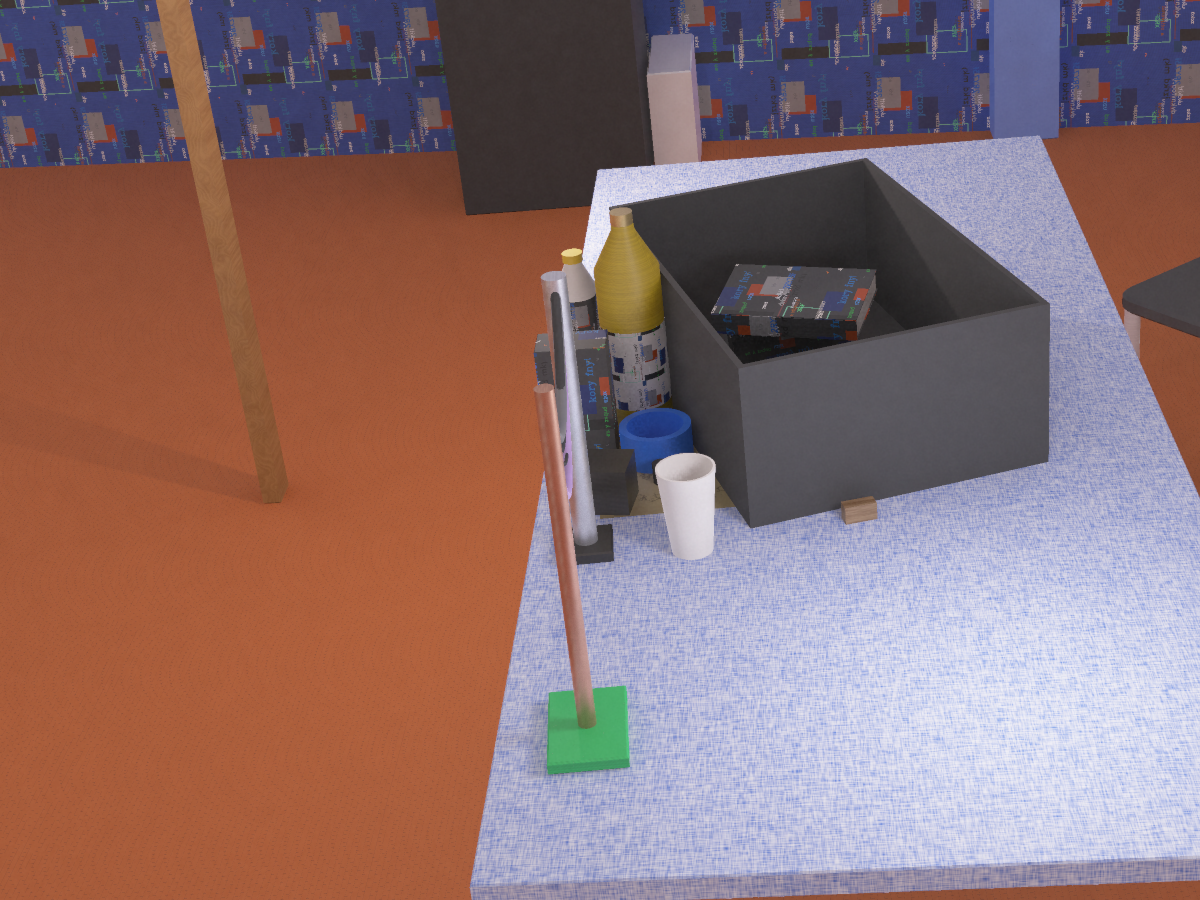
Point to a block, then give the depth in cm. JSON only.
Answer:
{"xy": [859, 510], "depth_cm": 231.8}

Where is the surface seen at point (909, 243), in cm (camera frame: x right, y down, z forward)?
(44.2, -29.5, 270.3)

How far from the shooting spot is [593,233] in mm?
3273

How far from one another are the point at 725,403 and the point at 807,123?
3.434 meters

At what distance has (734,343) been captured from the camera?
2.680 meters

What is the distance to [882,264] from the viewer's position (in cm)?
283.0

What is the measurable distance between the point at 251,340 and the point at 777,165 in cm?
111.6

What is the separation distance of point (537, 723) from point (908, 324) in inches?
40.50

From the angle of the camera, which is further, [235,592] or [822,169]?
[235,592]

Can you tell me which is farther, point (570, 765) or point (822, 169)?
point (822, 169)

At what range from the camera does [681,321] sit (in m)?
2.466

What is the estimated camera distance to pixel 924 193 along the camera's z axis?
129.06 inches

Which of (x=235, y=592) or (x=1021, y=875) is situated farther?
(x=235, y=592)

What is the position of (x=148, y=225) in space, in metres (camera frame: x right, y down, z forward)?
(-1.322, -0.658, 5.544)

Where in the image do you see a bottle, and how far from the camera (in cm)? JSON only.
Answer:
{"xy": [633, 318], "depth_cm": 250.2}

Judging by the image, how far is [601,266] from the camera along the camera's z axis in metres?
2.493

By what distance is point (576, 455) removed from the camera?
7.400ft

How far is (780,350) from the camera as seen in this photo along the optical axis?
269.5cm

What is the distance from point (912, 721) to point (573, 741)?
1.155ft
